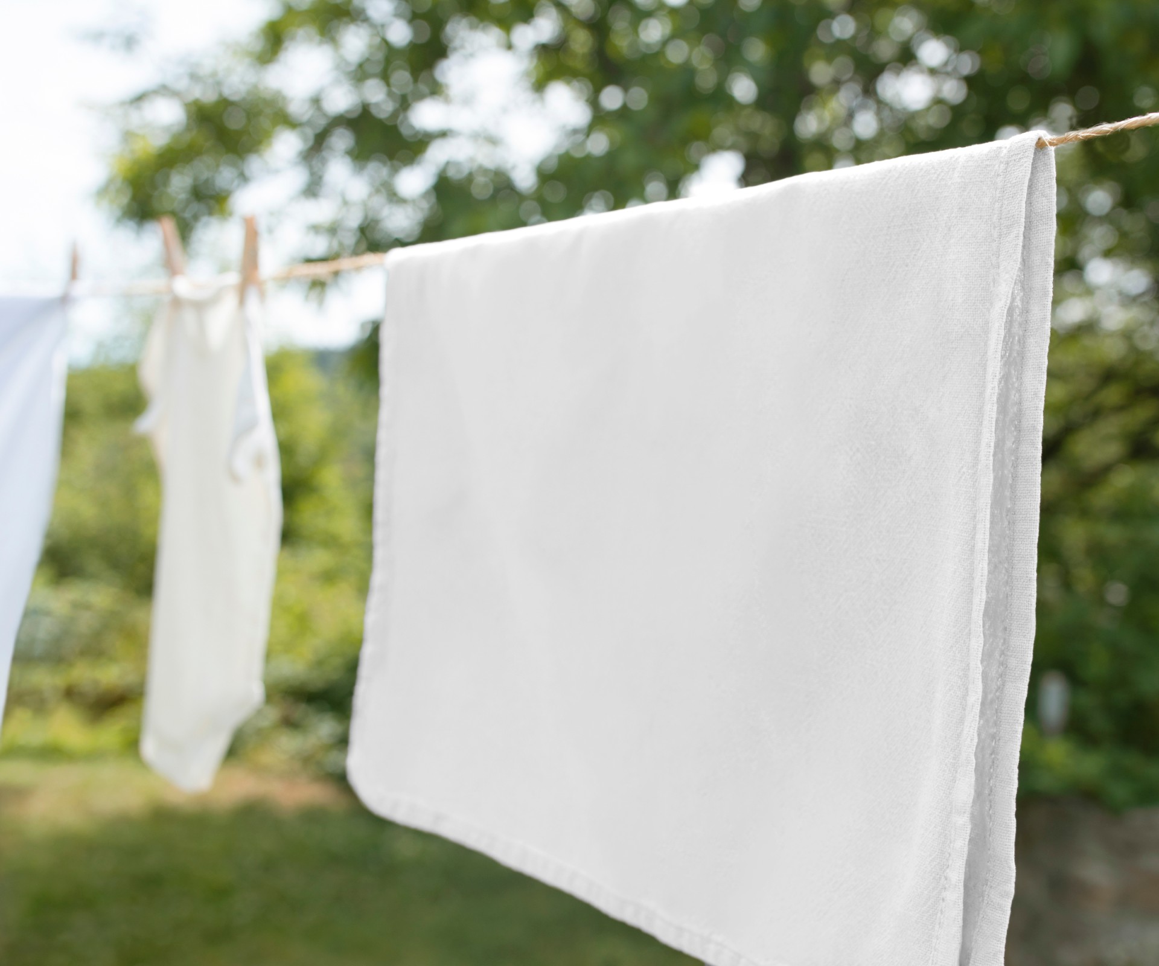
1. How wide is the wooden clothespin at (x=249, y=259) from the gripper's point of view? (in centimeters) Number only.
1.2
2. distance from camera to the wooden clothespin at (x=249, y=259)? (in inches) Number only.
50.9
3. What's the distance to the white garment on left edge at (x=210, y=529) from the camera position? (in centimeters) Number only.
135.3
